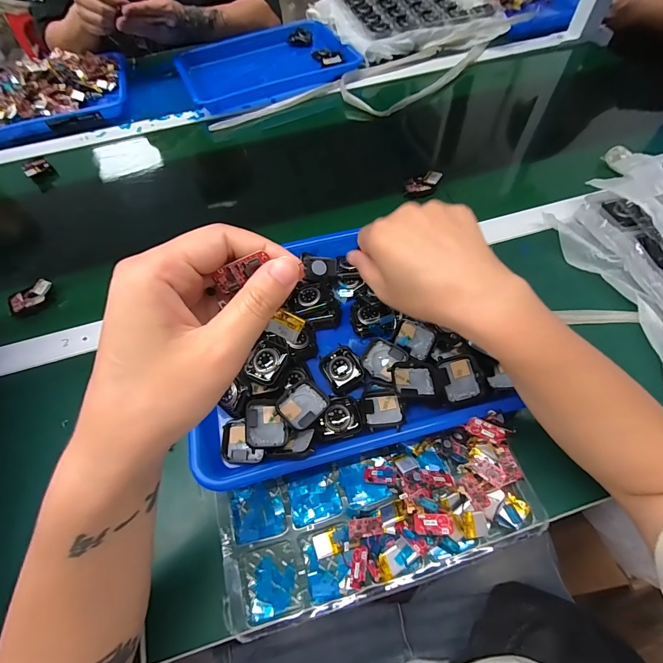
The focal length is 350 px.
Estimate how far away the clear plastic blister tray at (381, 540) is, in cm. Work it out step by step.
Edges: (223, 571), (523, 471)
True span: about 26.0 cm
Apparent span = sqrt((523 - 223)^2 + (571 - 471)^2) = 316 px
Depth = focal length * true span / apparent span = 350 * 26.0 / 316 = 28.8 cm
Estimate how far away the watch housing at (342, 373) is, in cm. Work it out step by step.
Edges: (332, 352), (354, 388)
True span: about 4.2 cm
Apparent span = sqrt((354 - 332)^2 + (388 - 352)^2) = 42 px
Depth = focal length * true span / apparent span = 350 * 4.2 / 42 = 35.0 cm
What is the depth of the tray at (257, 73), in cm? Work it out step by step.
Edges: (187, 92), (352, 48)
True span: about 34.3 cm
Apparent span = sqrt((352 - 187)^2 + (92 - 48)^2) = 171 px
Depth = focal length * true span / apparent span = 350 * 34.3 / 171 = 70.2 cm
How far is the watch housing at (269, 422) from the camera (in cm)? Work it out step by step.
Edges: (266, 400), (266, 449)
True span: about 4.2 cm
Apparent span = 449 - 400 = 49 px
Depth = focal length * true span / apparent span = 350 * 4.2 / 49 = 30.0 cm
